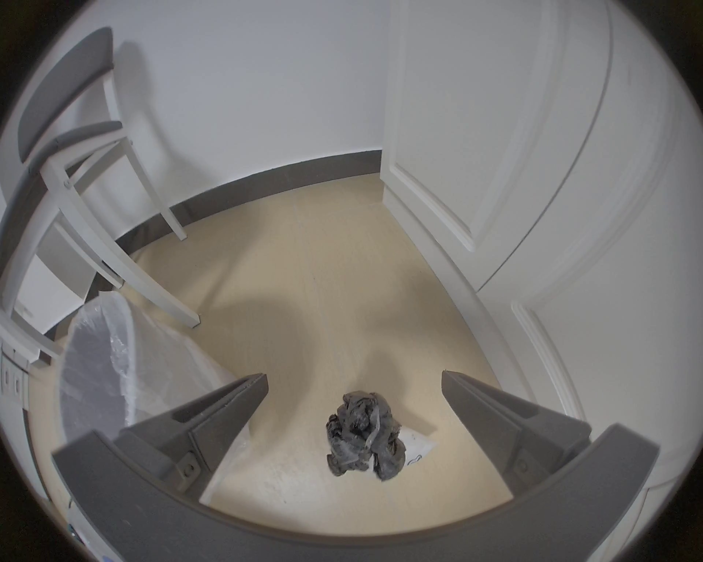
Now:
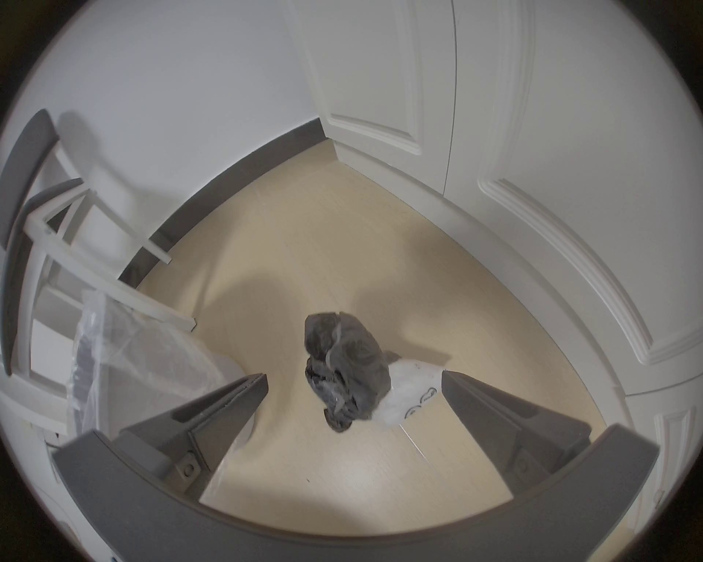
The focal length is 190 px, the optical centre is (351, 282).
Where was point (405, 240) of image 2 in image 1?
[426, 313]
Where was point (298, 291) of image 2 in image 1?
[317, 331]
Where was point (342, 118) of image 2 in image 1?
[405, 173]
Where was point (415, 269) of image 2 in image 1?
[428, 344]
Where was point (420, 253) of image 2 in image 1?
[436, 330]
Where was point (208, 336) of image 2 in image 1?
[211, 340]
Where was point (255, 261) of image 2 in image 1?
[278, 282]
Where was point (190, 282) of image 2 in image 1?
[202, 273]
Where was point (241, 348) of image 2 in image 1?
[245, 366]
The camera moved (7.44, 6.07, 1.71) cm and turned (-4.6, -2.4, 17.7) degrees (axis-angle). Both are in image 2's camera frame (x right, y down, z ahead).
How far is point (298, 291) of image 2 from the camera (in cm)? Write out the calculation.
Match in image 1: (317, 331)
Lens distortion: small
With the camera's turn undone = (317, 331) rotated by (4.6, 2.4, -17.7) degrees = (339, 322)
Parallax in x = 339 - 298 = 41 px
Pixels from centre = 339 - 351 = -12 px
Depth = (focal length * move right - pixels from centre * move ahead) / parallax = (190 * 7.44 - (-12) * 1.71) / 41 = (1413.6 - (-20.52)) / 41 = 1434.12 / 41 = 35.0 cm
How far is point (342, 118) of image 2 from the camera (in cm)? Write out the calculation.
Match in image 1: (405, 173)
Lens distortion: too large to triangulate
Depth by eye: about 33.6 cm
